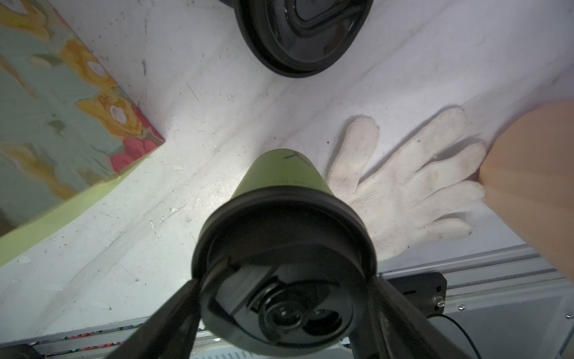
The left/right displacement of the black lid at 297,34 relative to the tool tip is 1 centimeter right.
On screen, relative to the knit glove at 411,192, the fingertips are lower.
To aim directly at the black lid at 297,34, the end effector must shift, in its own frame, up.
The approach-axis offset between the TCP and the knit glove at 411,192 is 11 centimeters.
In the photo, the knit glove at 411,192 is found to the right of the gripper.
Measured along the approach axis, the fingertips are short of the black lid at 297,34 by 8 centimeters.
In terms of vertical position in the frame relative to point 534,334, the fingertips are further up.
